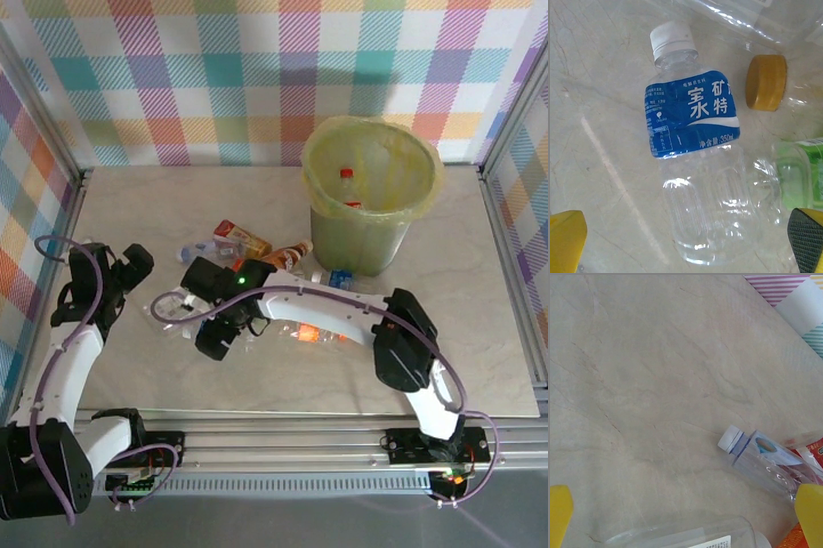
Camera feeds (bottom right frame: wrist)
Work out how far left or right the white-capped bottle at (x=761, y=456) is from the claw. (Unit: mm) Approximately 102 millimetres right.
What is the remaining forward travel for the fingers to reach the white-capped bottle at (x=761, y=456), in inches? I'd say 6.4 inches.
